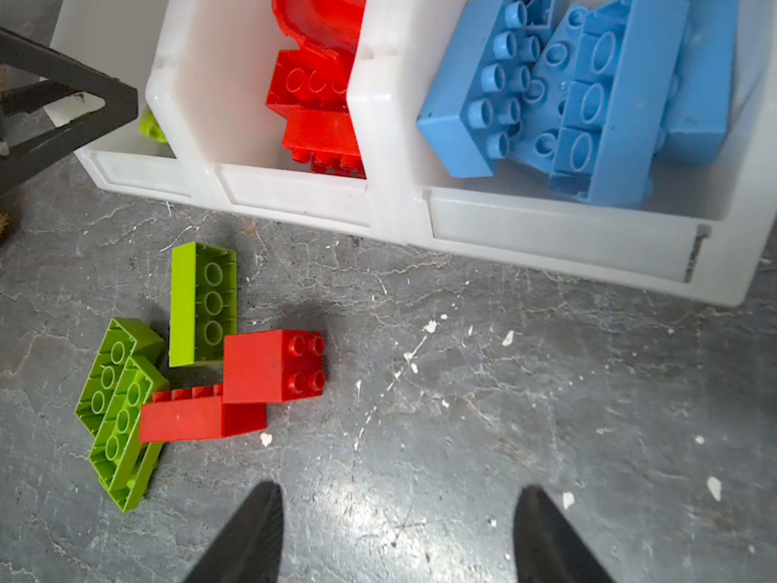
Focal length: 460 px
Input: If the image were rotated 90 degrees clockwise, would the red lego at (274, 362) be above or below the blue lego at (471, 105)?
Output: above
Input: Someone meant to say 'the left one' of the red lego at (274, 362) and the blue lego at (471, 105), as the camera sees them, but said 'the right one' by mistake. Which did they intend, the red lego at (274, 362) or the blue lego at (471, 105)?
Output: the red lego
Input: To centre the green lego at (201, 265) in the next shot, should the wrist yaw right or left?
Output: left
